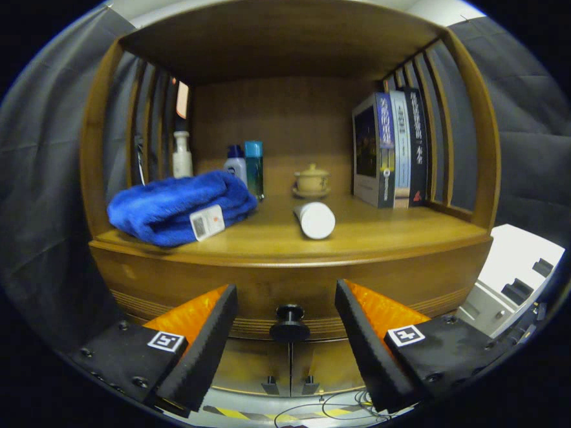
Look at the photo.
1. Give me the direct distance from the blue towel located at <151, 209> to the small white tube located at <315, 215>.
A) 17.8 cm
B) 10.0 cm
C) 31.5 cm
A) 17.8 cm
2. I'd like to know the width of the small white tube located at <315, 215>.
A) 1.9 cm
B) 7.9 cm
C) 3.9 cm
C) 3.9 cm
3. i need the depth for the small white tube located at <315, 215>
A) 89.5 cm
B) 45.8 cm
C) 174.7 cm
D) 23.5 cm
D) 23.5 cm
